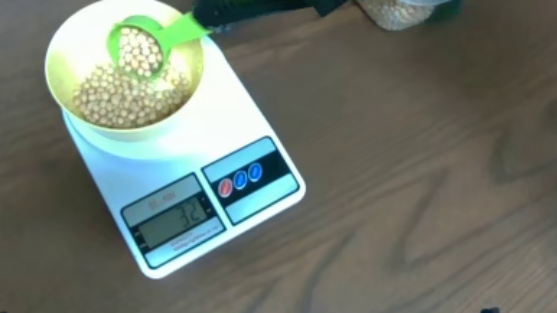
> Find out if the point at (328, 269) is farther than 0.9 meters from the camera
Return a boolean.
false
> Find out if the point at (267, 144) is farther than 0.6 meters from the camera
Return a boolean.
false
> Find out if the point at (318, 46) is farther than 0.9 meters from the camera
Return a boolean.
false
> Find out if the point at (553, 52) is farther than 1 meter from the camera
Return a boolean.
false
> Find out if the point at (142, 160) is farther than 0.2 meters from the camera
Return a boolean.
true
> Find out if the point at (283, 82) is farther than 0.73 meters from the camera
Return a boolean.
false
